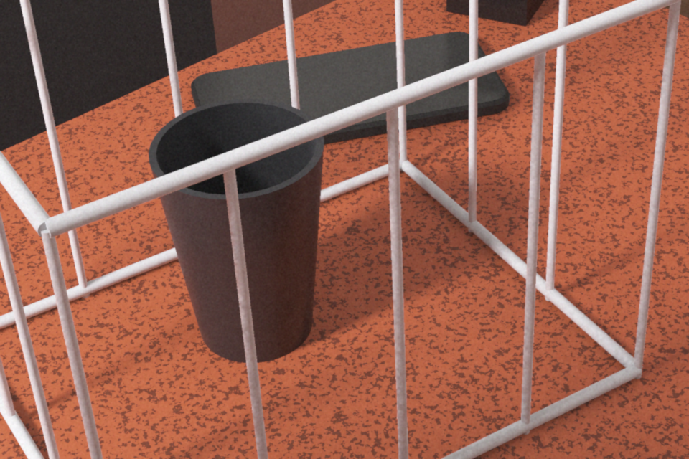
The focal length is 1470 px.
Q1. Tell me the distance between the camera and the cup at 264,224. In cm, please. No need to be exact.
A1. 55 cm

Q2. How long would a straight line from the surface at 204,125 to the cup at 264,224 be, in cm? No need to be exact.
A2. 6 cm

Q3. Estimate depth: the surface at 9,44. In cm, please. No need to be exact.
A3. 113 cm

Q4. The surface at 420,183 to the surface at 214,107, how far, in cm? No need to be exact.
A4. 14 cm

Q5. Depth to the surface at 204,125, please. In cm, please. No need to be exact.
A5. 59 cm

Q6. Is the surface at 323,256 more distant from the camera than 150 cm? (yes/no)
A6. No

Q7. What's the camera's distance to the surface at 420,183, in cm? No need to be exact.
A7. 69 cm

